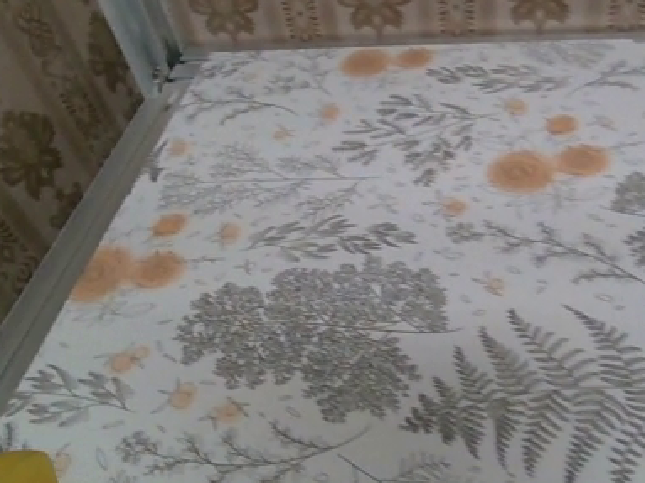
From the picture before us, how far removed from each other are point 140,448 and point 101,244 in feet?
0.53

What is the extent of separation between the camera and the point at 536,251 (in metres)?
0.38

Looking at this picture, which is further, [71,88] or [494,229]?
[71,88]

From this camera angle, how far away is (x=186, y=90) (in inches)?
22.52

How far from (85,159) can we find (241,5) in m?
0.20

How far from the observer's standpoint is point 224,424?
342mm

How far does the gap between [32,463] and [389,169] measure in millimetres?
375

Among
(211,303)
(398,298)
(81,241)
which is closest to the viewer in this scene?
(398,298)

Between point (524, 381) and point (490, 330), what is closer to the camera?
point (524, 381)

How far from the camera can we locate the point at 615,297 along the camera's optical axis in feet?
1.13

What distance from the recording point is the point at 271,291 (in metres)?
0.40

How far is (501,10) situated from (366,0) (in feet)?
0.39

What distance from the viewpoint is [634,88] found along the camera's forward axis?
0.45 meters

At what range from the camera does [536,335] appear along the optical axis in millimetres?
338

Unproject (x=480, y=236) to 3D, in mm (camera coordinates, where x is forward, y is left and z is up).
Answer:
(392, -96, 3)

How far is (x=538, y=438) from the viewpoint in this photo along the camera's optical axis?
301 millimetres

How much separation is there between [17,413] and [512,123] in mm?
360

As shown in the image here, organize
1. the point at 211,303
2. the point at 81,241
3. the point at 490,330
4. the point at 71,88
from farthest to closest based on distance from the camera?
the point at 71,88, the point at 81,241, the point at 211,303, the point at 490,330

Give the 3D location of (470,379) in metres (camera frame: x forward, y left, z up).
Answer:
(0.330, -0.076, -0.070)

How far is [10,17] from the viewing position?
493 mm

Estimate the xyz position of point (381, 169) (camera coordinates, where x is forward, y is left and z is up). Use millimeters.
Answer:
(449, -41, 50)

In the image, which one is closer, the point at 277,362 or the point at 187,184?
the point at 277,362

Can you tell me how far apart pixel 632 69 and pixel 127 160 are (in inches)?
15.62
